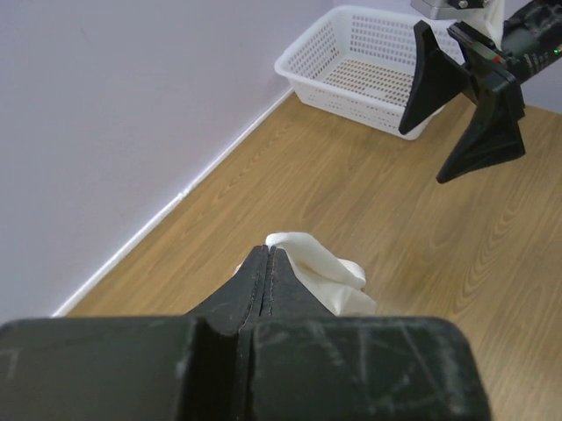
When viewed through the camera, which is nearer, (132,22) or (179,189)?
(132,22)

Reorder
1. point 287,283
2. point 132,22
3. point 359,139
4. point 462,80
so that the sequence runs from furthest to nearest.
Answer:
point 359,139 > point 132,22 > point 462,80 > point 287,283

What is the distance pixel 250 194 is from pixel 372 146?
256mm

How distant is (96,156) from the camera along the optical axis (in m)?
0.54

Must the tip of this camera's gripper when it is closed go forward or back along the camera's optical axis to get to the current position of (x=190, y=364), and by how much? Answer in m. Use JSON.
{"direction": "back", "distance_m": 0.112}

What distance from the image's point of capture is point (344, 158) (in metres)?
0.67

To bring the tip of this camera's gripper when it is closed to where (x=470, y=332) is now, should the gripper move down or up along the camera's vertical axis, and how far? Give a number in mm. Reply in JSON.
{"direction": "down", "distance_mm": 143}

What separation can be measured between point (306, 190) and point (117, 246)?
0.37 metres

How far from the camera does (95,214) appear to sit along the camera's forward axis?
584mm

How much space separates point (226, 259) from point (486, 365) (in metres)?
0.41

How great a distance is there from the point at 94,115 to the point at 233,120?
0.942 feet

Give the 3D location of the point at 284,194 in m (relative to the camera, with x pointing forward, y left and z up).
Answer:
(0.650, -0.003, 0.040)

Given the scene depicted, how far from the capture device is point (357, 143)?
0.68 m

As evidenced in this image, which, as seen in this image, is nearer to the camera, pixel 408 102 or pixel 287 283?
pixel 287 283

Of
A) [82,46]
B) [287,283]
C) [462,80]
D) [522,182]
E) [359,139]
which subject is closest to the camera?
[287,283]

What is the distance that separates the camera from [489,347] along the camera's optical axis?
449 millimetres

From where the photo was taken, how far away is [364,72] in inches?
31.05

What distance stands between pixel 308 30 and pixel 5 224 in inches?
26.57

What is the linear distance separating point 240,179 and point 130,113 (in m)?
0.23

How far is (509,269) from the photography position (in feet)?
1.63

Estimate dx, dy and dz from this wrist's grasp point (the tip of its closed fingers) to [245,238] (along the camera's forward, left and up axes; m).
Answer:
(0.466, 0.062, -0.024)

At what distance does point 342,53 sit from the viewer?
828mm

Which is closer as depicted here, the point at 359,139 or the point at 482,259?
the point at 482,259

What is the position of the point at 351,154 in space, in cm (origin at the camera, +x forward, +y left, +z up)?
(67.1, -13.3, 11.9)

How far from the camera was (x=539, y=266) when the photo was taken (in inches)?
19.35

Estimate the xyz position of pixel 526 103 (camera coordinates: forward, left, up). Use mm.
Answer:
(658, -471, 217)

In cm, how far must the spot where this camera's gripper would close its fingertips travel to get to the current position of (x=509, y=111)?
25.7
